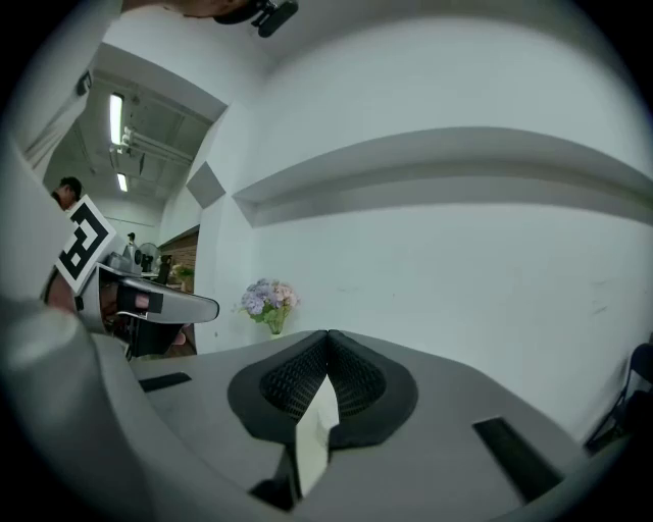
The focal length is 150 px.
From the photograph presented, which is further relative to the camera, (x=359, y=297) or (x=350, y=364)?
(x=359, y=297)

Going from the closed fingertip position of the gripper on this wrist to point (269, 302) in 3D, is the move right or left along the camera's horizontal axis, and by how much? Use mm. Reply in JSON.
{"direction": "left", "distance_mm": 163}

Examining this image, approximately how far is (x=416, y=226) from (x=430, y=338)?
1.151 feet

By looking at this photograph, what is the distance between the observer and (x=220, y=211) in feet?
2.338

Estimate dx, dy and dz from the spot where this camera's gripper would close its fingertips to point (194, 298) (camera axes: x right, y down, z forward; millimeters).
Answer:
(-118, -15, 9)

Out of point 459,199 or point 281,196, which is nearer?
point 459,199

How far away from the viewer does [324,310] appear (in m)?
0.572

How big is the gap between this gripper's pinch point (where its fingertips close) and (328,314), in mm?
485

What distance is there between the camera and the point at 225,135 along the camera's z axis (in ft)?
2.101

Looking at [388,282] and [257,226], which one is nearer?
[388,282]

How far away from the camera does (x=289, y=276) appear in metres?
0.673

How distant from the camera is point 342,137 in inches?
16.22

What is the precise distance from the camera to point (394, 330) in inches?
17.55

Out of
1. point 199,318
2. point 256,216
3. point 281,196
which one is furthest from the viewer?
point 256,216

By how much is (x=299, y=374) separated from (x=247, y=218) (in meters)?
0.918

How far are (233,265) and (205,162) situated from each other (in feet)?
1.849

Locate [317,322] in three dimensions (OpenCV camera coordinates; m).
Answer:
(-0.042, 0.256, 0.580)

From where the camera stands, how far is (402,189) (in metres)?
0.474

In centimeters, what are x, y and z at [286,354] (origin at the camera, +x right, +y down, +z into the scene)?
(-2.2, 5.1, 7.2)

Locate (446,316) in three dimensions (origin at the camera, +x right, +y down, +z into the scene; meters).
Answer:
(0.348, 0.175, 0.377)

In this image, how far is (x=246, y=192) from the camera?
704mm

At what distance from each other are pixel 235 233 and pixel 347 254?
619 mm

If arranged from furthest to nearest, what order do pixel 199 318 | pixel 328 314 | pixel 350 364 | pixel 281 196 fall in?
1. pixel 281 196
2. pixel 328 314
3. pixel 199 318
4. pixel 350 364

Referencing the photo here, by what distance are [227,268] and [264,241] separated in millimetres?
247

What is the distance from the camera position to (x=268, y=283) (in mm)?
483

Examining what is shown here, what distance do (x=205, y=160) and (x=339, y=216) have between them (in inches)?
29.34

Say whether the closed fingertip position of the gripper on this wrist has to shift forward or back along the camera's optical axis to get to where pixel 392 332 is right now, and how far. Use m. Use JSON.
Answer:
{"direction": "forward", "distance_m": 0.341}
